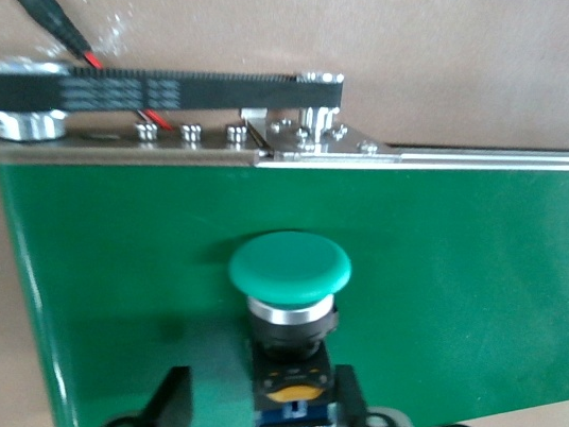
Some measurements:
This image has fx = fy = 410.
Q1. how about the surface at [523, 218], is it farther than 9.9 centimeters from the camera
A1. yes

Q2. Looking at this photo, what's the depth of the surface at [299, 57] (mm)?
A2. 193 millimeters, roughly.

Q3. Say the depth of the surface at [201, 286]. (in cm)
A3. Around 14.9 centimeters.

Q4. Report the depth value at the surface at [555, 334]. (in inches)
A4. It's about 8.4 inches away.

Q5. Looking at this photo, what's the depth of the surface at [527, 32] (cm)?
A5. I'd estimate 21.8 centimeters.

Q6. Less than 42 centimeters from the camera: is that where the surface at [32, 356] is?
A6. yes

